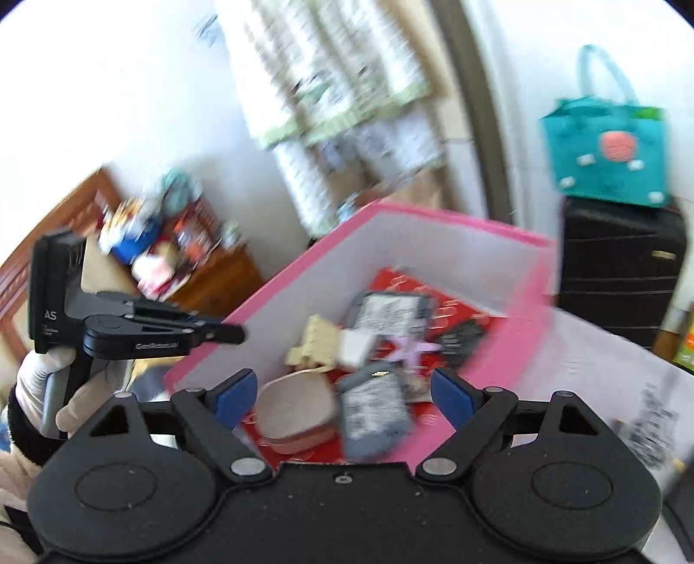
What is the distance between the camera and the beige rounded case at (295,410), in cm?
~26.5 centimeters
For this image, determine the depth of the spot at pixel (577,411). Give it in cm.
~6.8 centimeters
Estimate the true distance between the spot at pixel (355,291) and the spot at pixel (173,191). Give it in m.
~1.075 meters
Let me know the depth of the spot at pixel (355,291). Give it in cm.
~38.0 centimeters
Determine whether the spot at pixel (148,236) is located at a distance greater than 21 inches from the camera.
yes
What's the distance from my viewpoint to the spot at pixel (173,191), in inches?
~43.3 inches
